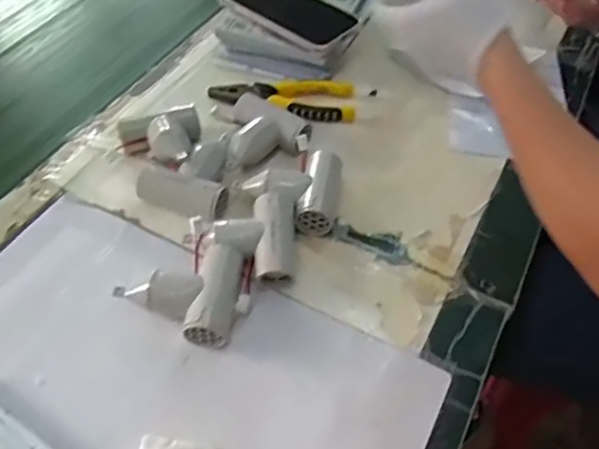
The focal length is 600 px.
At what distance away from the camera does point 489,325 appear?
1.586 feet

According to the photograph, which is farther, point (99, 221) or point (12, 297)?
point (99, 221)

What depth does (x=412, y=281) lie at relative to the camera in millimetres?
500

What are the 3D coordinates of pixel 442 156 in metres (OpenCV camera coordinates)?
(0.142, -0.067, 0.595)

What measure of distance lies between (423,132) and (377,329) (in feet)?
0.803

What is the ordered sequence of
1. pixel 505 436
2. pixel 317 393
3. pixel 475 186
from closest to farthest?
pixel 317 393 < pixel 475 186 < pixel 505 436

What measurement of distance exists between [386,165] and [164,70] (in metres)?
0.280

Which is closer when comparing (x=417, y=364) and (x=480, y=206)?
(x=417, y=364)

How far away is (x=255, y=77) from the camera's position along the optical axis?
26.22 inches

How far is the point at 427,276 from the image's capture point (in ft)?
1.655

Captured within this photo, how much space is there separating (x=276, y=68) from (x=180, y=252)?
10.52 inches

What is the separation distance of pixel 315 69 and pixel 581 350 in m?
0.408

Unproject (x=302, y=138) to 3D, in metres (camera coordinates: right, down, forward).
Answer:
(0.003, -0.081, 0.568)

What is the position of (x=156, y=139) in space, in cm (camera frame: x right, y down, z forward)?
(-13.2, -7.9, 55.8)

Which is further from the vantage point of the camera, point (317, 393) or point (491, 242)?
point (491, 242)

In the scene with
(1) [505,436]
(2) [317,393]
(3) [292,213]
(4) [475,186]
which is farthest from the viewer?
(1) [505,436]

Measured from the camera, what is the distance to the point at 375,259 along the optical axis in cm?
51.7

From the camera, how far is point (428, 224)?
1.786ft

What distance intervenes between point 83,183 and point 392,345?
0.319 metres

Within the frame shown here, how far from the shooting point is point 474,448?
994mm

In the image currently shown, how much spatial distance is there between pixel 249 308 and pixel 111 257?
0.128 metres

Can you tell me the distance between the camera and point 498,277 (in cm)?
50.8

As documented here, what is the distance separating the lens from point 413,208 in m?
0.553
